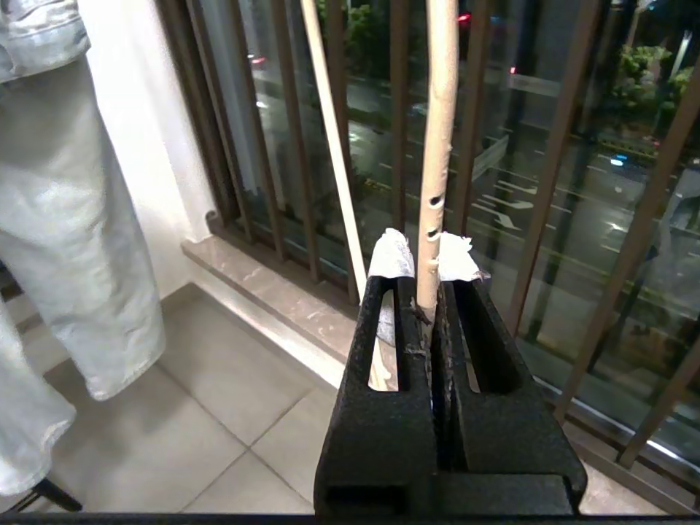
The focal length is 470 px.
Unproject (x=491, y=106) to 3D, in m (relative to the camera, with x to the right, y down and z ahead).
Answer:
(0.198, -0.220, 0.649)

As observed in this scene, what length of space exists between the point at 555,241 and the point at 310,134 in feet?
1.713

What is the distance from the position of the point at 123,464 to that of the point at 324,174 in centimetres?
95.2

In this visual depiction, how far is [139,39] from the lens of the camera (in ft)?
3.581

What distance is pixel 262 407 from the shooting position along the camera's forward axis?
54.55 inches

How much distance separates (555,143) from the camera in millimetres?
606

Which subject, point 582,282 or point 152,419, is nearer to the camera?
point 582,282

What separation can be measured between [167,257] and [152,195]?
23.1 centimetres

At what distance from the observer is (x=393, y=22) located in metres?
0.670

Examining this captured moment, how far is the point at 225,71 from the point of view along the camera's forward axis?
105.3 cm

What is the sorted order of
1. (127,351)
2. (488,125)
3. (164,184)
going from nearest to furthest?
(488,125)
(127,351)
(164,184)

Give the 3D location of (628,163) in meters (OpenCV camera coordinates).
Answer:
(0.345, -0.122, 0.560)

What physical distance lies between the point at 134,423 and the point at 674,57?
148.5cm

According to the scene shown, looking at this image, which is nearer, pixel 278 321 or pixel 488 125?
pixel 488 125

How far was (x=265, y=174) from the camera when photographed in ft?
3.757

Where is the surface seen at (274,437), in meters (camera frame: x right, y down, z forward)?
(-0.206, 0.481, 1.306)

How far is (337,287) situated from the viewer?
4.005ft

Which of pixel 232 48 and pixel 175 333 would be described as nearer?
pixel 232 48

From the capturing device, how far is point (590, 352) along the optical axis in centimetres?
74.3

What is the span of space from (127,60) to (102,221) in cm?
54.3

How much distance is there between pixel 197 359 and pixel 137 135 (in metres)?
0.713

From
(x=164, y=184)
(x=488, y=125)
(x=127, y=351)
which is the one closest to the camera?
(x=488, y=125)

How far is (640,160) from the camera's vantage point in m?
0.547
